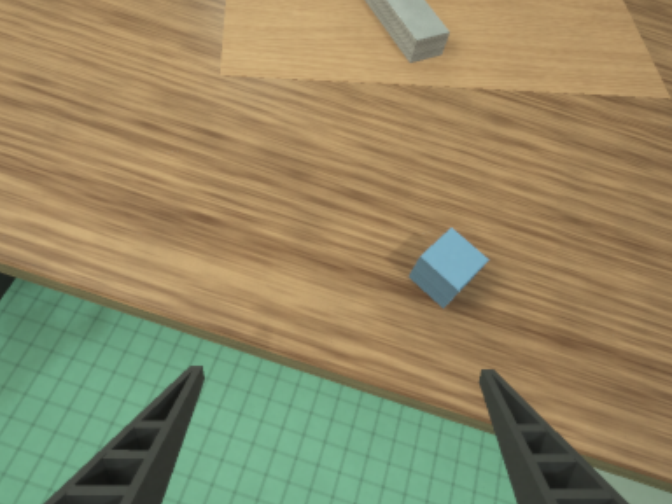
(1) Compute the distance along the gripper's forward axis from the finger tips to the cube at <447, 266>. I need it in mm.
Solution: ~141 mm
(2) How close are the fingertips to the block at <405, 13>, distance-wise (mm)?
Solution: ~368 mm
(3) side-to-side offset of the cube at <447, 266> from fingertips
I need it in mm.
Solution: right by 64 mm
